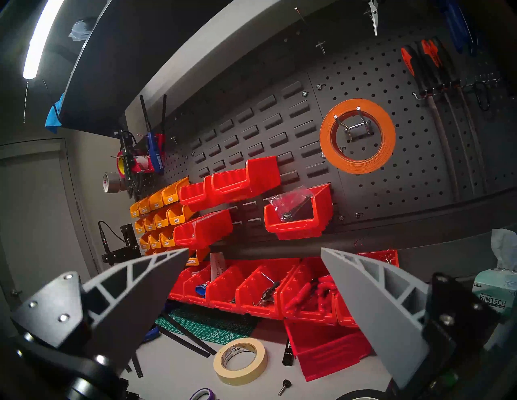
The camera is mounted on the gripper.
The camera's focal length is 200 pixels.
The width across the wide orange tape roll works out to 114 mm.
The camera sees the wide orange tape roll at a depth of 285 mm.
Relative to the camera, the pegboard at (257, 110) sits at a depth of 515 mm.
